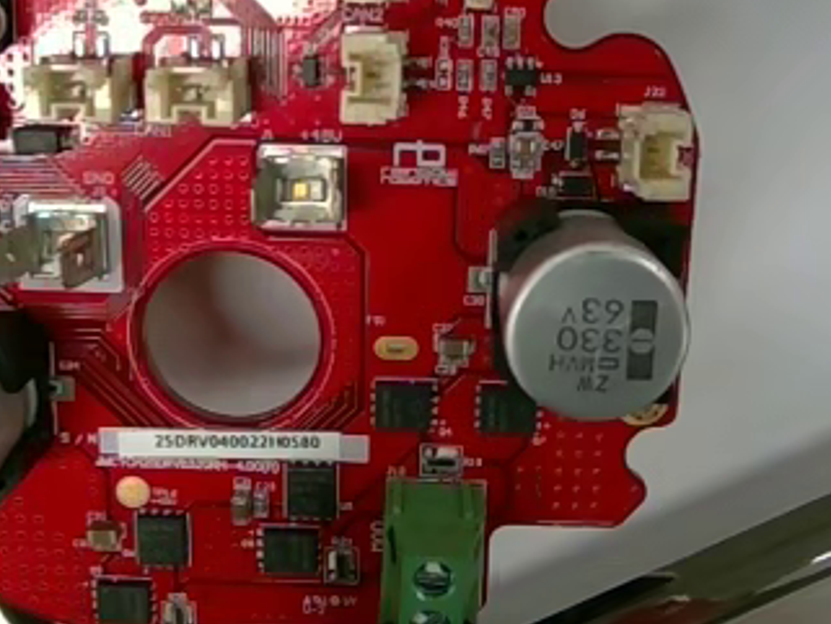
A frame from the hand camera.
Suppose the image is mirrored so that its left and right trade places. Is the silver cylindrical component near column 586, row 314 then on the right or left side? Left.
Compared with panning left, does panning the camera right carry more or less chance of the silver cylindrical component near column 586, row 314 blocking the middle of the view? More.
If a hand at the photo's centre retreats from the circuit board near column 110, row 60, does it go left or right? Right.
